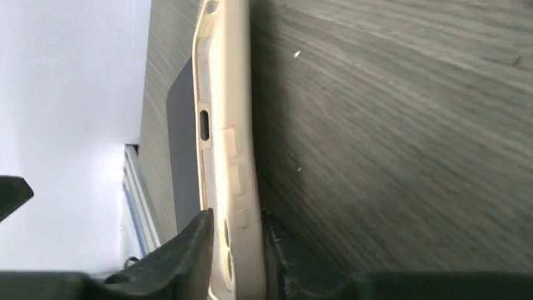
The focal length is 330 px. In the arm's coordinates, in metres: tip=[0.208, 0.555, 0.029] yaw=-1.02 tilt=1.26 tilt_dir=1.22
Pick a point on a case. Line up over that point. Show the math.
Case: at (226, 152)
Going straight down, the gripper lands at: (263, 218)
Gap right in the picture ≈ 0.019 m, ignoring height (the point only appears left of the landing spot because of the viewpoint)
Gap up in the picture ≈ 0.029 m
Picture right, in the arm's axes = (cos(yaw), sin(yaw)) = (cos(-1.02), sin(-1.02)) = (0.523, -0.852)
Picture up, in the arm's axes = (-sin(yaw), cos(yaw)) = (0.852, 0.523)
Move = gap right × picture right + gap up × picture up = 0.019 × (0.523, -0.852) + 0.029 × (0.852, 0.523) = (0.035, -0.001) m
New position = tip + move = (0.208, 0.555) + (0.035, -0.001) = (0.243, 0.554) m
Length of the move = √(0.035² + (-0.001)²) = 0.035 m
Already lined up (within 0.02 m)? 0.035 ≥ 0.02, so no
